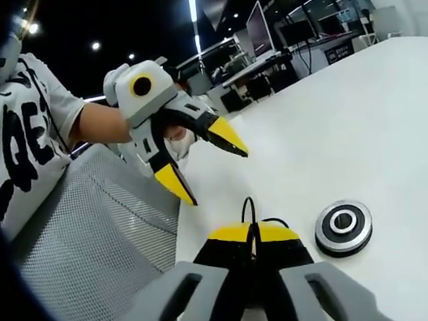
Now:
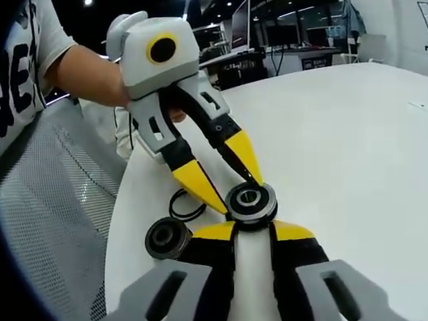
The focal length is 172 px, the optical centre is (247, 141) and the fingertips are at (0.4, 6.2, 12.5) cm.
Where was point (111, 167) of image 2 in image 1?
[160, 202]
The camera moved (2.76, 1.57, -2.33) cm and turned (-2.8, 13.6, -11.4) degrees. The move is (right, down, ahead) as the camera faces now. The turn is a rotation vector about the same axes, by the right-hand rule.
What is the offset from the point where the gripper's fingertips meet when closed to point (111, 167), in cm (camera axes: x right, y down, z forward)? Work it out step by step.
Match in image 1: (160, 202)
Lens distortion: too large to triangulate
Estimated depth ≈ 23.1 cm
Right of the camera ≈ -23.9 cm
Down from the camera ≈ 4.5 cm
From the fingertips = (right, down, depth) - fingertips = (-23.9, 4.5, 23.1) - (0.4, 6.2, 12.5) = (-24.3, -1.7, 10.6) cm
Would the fingertips close on that exact spot? no
